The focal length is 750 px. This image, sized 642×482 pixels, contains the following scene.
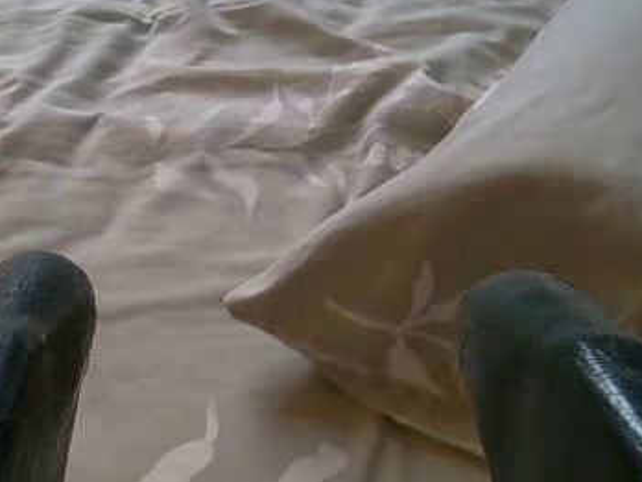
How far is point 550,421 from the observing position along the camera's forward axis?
0.081m

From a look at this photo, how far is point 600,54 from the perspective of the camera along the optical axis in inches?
13.87

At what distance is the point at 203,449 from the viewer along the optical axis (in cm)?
32.7

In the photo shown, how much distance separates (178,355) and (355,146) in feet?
0.532

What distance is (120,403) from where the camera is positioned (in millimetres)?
339

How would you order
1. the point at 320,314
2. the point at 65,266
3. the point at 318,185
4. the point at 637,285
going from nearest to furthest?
the point at 65,266 < the point at 637,285 < the point at 320,314 < the point at 318,185

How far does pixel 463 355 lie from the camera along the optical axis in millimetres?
107

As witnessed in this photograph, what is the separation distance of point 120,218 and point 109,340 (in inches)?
3.04

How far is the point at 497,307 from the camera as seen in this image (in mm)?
99

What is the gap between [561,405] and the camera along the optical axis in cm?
7.8

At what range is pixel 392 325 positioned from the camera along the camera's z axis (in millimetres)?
330

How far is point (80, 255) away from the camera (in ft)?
1.276

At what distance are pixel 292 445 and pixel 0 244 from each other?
0.195 metres

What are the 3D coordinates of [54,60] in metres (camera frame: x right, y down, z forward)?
(-0.176, -0.120, 0.478)

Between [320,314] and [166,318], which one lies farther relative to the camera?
[166,318]

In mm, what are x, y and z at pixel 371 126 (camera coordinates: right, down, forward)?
(28, -66, 442)

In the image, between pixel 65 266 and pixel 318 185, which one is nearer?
pixel 65 266

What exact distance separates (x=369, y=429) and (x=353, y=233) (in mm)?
88

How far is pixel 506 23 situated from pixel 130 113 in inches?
10.03

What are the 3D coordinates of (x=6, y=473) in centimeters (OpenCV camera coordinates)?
(-2.7, 2.0, 6.0)

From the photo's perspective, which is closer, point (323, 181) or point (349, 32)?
point (323, 181)

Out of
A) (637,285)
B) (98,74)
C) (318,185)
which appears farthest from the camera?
(98,74)

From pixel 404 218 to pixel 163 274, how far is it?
13.4 cm
